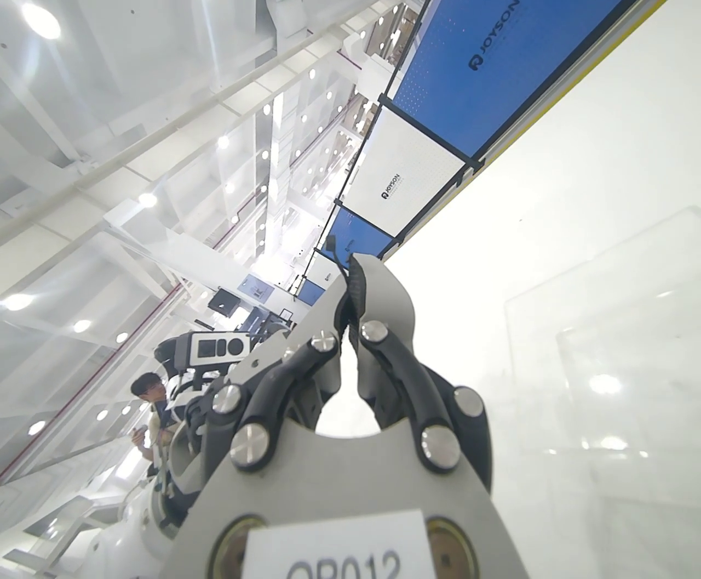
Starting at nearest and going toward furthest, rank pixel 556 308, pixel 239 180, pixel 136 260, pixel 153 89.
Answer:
pixel 556 308 → pixel 153 89 → pixel 136 260 → pixel 239 180

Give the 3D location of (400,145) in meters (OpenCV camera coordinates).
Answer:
(0.412, -1.163, 2.194)

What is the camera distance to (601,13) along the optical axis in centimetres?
133.1

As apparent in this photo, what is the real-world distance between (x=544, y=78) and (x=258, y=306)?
4.391 meters

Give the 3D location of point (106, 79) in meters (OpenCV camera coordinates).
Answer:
(-3.980, -3.147, 3.855)

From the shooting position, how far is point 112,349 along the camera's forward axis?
6.124 meters

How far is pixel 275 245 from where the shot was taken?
7.585m

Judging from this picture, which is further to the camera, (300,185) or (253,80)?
(300,185)

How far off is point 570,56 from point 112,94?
6129 millimetres

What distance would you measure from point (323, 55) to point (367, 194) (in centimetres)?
577.9

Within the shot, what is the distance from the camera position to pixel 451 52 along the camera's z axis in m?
1.651

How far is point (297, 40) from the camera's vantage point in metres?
5.989

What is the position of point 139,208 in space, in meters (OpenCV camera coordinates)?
(-3.757, -1.186, 4.246)

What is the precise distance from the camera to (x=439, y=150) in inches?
83.84

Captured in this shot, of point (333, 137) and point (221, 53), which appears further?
point (333, 137)

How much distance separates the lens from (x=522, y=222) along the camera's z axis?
280 mm

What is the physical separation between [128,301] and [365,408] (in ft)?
25.527

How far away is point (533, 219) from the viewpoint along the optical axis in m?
0.268

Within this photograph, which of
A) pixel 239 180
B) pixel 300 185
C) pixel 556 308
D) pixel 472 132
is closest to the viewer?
pixel 556 308

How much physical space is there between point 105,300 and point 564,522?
7.659m

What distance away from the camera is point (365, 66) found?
6351 millimetres

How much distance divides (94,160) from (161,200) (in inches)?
43.10
